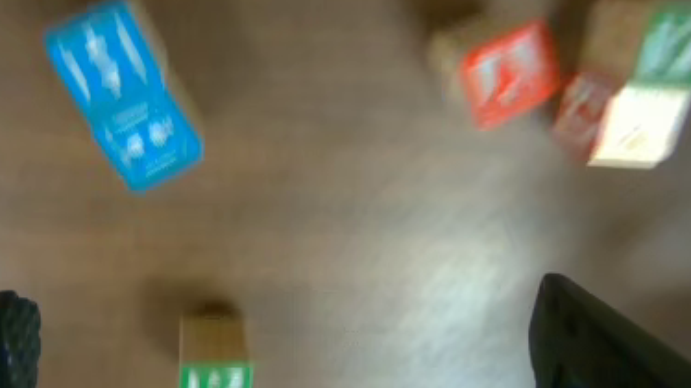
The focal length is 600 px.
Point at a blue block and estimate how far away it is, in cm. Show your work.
Location: (109, 69)
Endpoints: (83, 14), (170, 177)
Size in pixels = sqrt((170 - 83)^2 + (177 - 14)^2) = 185 px
Real size ≈ 6.1 cm
Depth = focal length * real size / size in pixels = 600 * 6.1 / 185 = 19.8 cm
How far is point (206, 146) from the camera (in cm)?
23.7
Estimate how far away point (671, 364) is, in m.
0.070
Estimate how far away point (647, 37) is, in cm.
20.7
